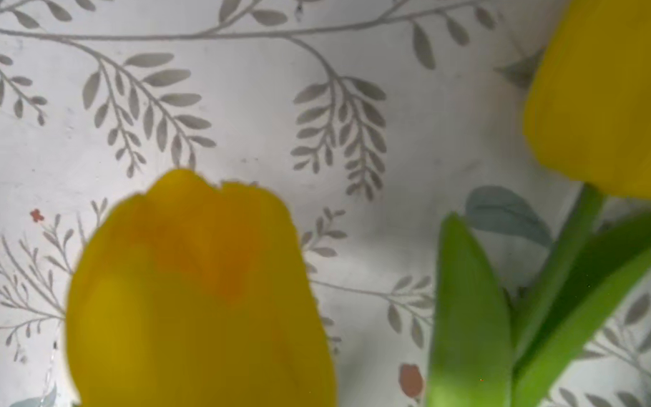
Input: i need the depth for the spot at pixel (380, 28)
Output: 11.3 centimeters
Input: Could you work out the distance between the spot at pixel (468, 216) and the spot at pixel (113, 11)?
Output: 9.7 centimeters
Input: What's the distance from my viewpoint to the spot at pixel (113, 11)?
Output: 10.9 centimeters
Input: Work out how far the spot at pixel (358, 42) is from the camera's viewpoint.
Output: 11.4 centimeters
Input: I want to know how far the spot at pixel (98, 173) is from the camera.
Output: 11.8 centimeters
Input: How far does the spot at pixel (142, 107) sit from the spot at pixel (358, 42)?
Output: 5.4 centimeters
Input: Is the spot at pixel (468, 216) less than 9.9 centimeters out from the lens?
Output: no
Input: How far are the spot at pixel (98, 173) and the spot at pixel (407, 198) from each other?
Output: 7.9 centimeters
